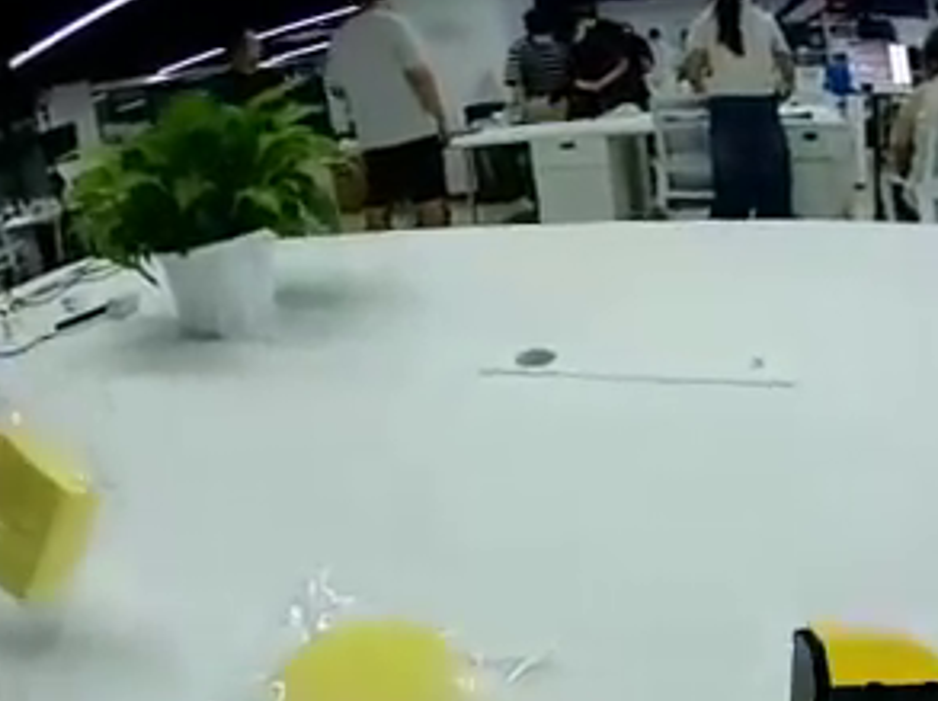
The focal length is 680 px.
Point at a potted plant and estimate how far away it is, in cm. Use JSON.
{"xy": [206, 184], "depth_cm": 78.7}
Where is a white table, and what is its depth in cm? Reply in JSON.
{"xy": [904, 456], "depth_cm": 35.7}
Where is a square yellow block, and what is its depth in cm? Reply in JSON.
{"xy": [24, 513], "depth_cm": 32.2}
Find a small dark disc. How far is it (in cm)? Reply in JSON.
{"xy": [539, 360], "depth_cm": 62.9}
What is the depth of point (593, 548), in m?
0.363
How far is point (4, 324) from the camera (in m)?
1.274
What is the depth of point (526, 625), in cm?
31.7
